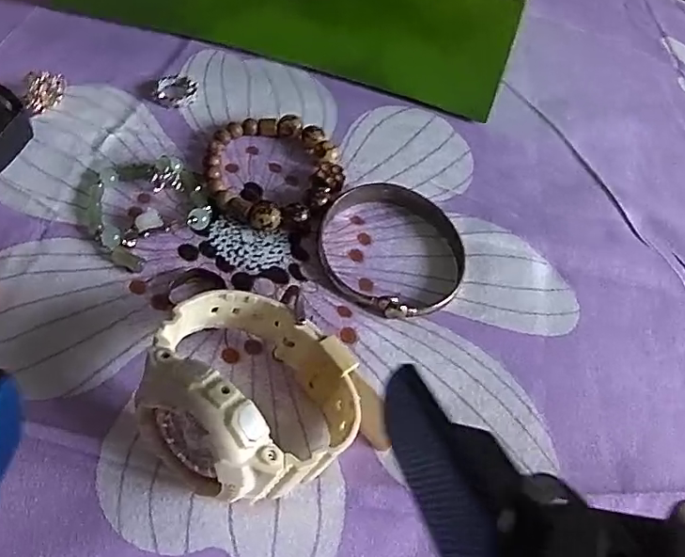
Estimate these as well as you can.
Along the camera's viewing axis, the spot at (281,400) is 18.5 cm out.
Behind the spot at (449,507), at a greater camera distance, sits the spot at (42,131), by 14.9 cm.
In the real scene, the spot at (176,298) and the spot at (42,131) are separated by 11.8 cm, point to point.
The distance between the camera and the spot at (657,82) comes out to 37.1 cm.
The range from the camera to the spot at (405,65) is 27.9 cm.
